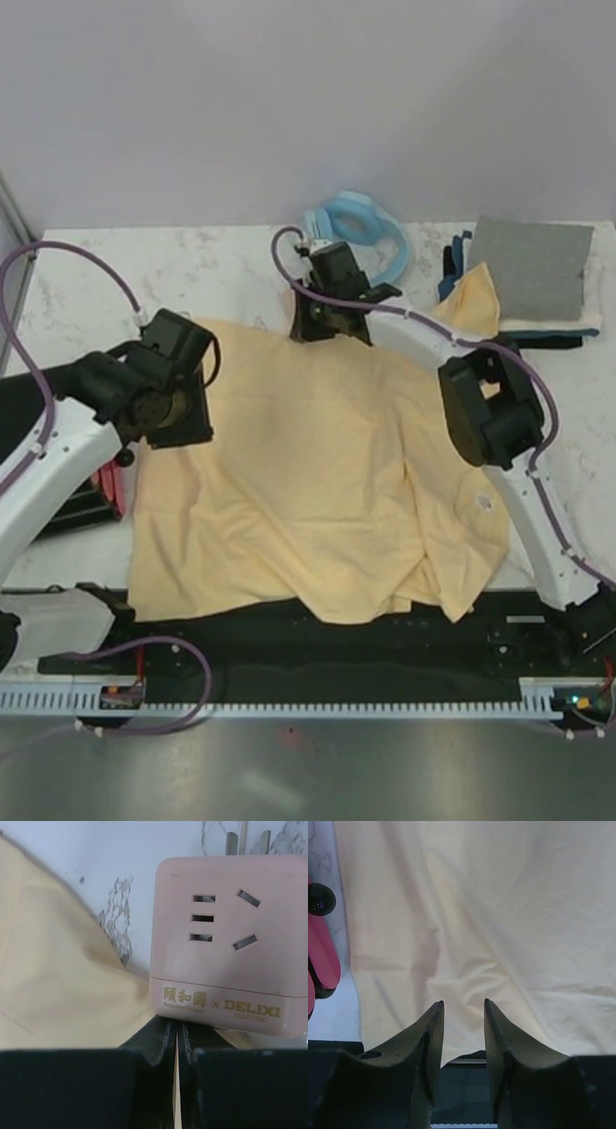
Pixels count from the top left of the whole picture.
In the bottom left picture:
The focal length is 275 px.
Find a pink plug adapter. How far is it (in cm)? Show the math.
Location: (235, 940)
Edges: (225, 1027), (242, 855)
Apparent size = √((242 - 225)² + (1027 - 855)²) = 173 px
Physical size ≈ 5.5 cm
Distance from the camera = focal length × physical size / apparent size = 275 × 5.5 / 173 = 8.7 cm
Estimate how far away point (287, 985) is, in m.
0.08
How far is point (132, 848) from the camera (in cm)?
15.9
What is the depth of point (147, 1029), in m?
0.10
